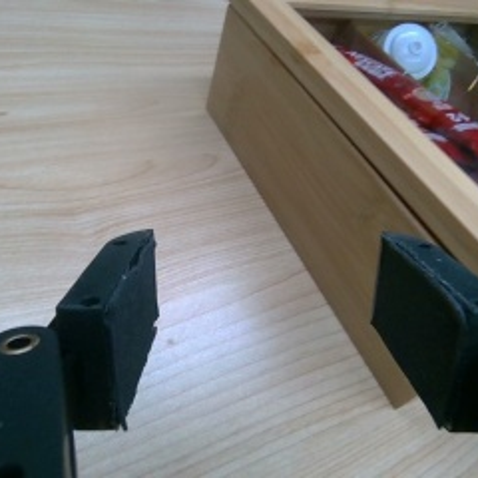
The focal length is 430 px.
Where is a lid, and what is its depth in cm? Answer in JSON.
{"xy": [409, 44], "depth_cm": 27.7}
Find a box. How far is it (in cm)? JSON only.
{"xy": [355, 178], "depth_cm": 19.1}
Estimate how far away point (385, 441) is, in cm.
18.6
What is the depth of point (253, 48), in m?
0.243
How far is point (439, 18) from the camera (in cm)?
31.8
